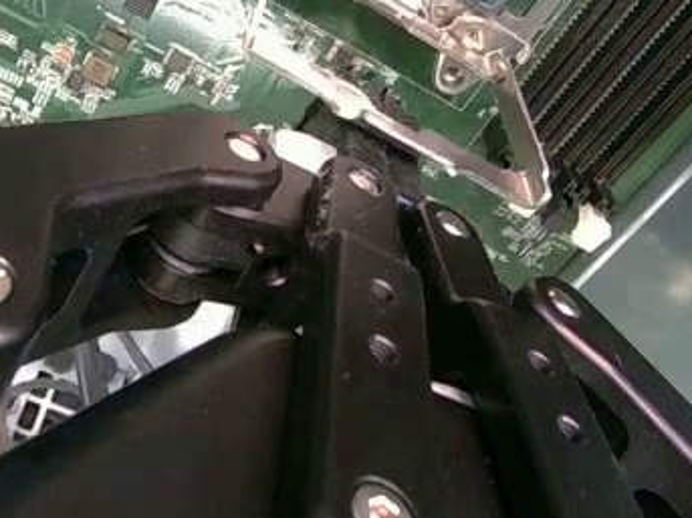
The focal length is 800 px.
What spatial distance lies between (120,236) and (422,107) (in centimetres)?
12.3

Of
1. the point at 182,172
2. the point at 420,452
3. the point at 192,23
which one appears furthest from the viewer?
the point at 192,23

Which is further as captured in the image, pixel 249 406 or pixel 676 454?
pixel 676 454

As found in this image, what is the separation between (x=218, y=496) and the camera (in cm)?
6.7

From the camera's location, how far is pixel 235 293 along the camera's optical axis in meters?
0.113

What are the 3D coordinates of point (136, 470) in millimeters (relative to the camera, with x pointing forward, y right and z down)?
(65, -17, 17)

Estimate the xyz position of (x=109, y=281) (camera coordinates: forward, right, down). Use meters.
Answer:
(0.104, -0.031, 0.003)

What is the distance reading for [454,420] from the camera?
92 millimetres

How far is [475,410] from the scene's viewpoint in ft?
0.311

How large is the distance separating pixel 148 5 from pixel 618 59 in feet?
0.376

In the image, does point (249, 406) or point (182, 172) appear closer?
point (249, 406)

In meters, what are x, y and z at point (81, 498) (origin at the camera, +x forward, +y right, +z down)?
(0.060, -0.020, 0.018)

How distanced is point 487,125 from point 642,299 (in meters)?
0.058

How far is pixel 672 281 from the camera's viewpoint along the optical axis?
20.0 centimetres

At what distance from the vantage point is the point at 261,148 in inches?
4.55

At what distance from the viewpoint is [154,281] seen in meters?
0.107

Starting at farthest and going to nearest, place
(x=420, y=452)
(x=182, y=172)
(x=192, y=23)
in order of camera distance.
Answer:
(x=192, y=23), (x=182, y=172), (x=420, y=452)

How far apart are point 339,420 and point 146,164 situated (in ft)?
0.140

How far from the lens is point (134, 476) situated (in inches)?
2.52

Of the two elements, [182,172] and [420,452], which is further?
[182,172]

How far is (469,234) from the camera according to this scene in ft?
0.424

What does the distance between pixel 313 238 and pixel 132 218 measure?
0.024 meters

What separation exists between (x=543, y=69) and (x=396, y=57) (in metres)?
0.036
